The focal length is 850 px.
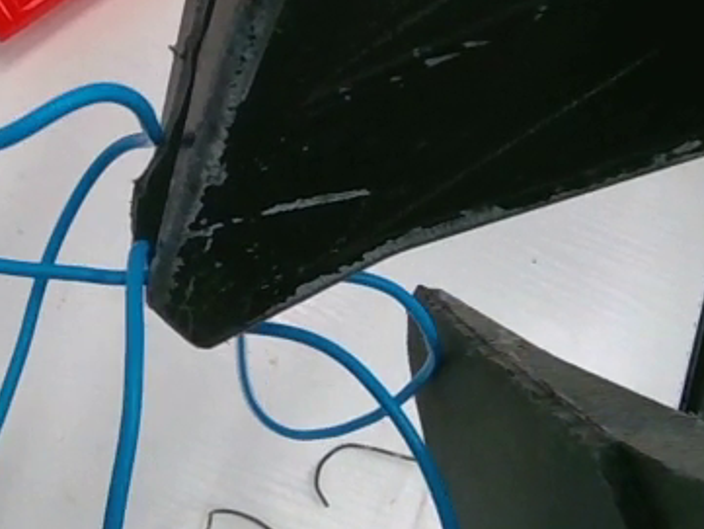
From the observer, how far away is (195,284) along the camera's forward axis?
0.10 m

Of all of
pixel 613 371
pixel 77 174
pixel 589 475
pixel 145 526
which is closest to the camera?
pixel 589 475

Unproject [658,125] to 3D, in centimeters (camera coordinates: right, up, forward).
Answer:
(3.1, 1.5, 9.3)

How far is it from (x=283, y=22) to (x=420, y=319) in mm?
74

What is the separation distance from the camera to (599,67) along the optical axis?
93 mm

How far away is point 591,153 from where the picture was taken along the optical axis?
96 millimetres

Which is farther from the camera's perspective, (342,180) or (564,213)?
(564,213)

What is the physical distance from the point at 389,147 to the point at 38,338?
0.30m

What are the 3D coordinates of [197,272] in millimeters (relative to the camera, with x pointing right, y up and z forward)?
(-19, -1, 101)

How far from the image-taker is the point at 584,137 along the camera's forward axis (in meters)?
0.10

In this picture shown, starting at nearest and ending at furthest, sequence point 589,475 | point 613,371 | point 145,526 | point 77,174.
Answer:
1. point 589,475
2. point 145,526
3. point 77,174
4. point 613,371

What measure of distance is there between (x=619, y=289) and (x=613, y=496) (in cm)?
35.5

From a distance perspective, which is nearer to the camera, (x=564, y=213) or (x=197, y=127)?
(x=197, y=127)

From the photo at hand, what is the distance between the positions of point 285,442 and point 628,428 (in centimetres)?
28.7

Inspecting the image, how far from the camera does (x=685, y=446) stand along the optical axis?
0.09 metres

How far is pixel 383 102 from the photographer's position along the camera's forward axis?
0.09 m

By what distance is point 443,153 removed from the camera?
97mm

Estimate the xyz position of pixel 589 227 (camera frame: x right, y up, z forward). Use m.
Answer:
(0.110, 0.019, 0.429)

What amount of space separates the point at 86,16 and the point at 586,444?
37.8cm

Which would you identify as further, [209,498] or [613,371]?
[613,371]

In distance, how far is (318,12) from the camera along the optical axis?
0.08 m

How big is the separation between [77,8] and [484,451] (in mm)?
359

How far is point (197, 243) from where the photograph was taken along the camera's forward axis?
98 mm
